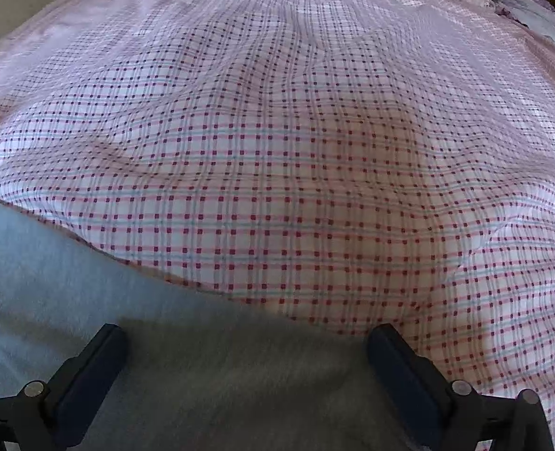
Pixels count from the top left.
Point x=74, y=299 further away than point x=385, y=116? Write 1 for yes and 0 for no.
0

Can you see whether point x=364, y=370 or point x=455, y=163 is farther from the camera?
point x=455, y=163

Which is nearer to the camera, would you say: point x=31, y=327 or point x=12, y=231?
point x=31, y=327

